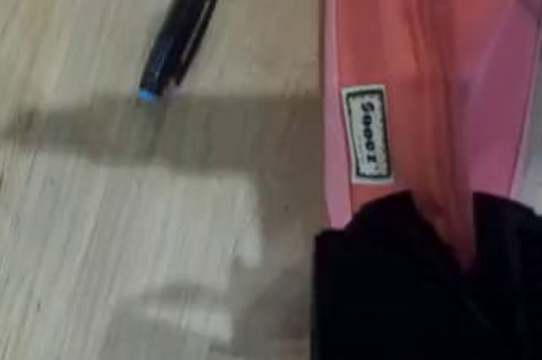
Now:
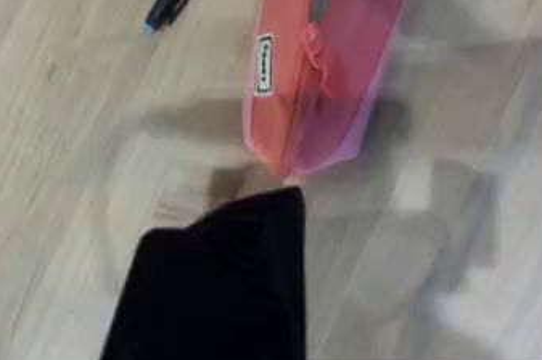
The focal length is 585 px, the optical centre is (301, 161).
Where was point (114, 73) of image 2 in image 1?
[102, 174]
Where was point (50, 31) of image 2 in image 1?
out of view
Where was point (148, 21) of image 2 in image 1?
[144, 85]
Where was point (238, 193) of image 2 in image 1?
hidden
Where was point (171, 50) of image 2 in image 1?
[185, 123]
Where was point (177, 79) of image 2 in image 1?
[203, 167]
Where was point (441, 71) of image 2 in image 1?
out of view
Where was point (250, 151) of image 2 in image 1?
hidden
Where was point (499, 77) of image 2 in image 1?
out of view
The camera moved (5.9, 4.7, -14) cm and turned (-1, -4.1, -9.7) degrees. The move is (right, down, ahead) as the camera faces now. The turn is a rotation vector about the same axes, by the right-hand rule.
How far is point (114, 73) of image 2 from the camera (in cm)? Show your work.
Match in image 1: (102, 174)
Lens distortion: small
Corrected for the turn = (102, 174) rotated by (1, 4.1, 9.7) degrees = (149, 134)
Shift in y = 134 − 73 = 61 px
Pixels from centre = 134 − 161 = -27 px
Depth = (focal length × move down − pixels from centre × move ahead) / shift = (585 × 4.7 − (-27) × (-14)) / 61 = (2749.5 − 378) / 61 = 2371.5 / 61 = 38.9 cm
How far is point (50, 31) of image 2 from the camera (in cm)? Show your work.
Match in image 1: out of view, so can't triangulate
Estimated depth ≈ 38.6 cm
